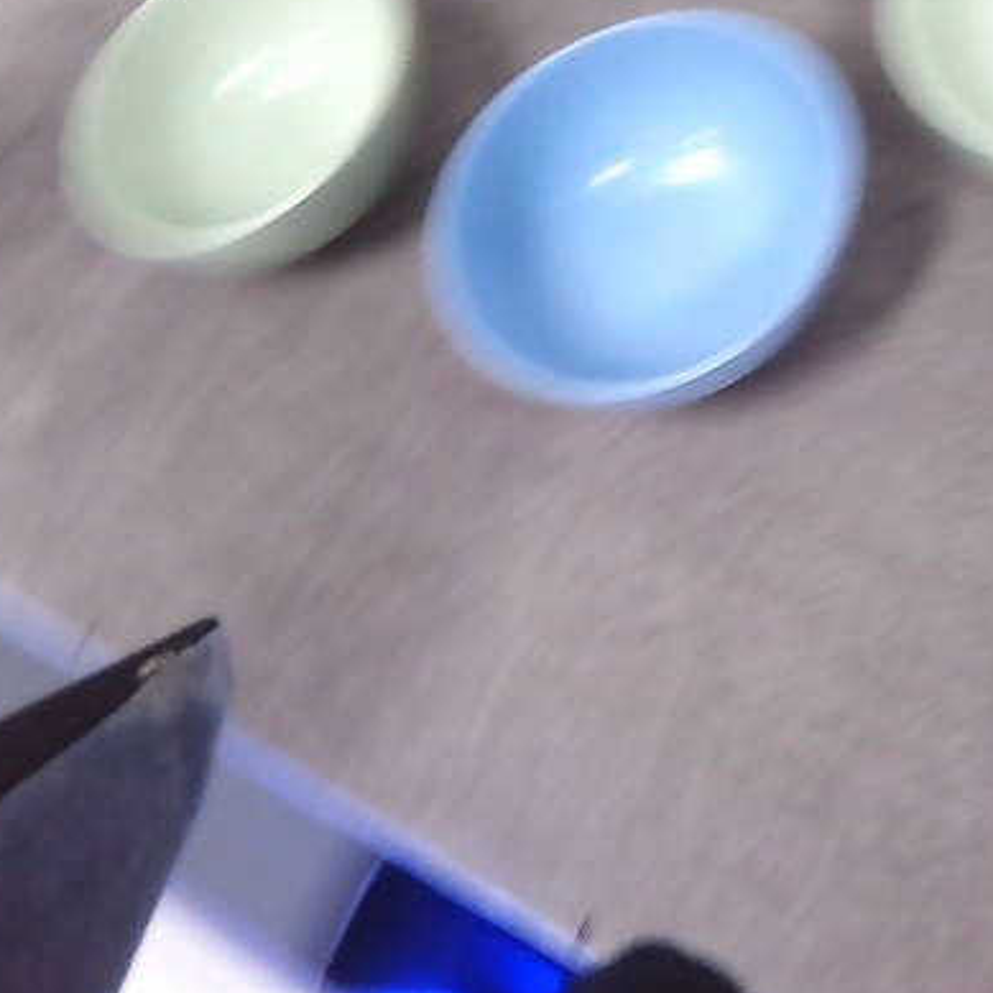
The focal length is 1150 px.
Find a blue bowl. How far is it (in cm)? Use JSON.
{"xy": [642, 220], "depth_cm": 41.4}
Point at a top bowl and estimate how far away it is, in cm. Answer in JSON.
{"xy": [238, 126], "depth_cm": 48.0}
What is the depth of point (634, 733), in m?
0.359
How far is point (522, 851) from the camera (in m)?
0.356
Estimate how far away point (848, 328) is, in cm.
38.7
